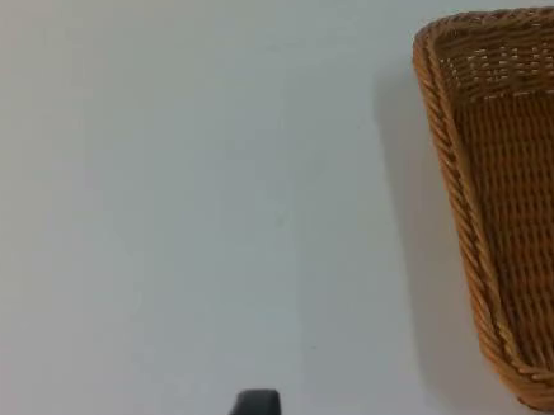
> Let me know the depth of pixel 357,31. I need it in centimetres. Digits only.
67.5
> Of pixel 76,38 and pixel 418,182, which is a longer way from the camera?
pixel 76,38
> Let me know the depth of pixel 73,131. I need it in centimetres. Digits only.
61.2
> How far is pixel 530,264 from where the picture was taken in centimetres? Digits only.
48.4
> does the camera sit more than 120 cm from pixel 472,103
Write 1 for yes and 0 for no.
0
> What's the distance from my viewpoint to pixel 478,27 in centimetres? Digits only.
56.6
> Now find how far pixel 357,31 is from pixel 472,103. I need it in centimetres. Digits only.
13.7
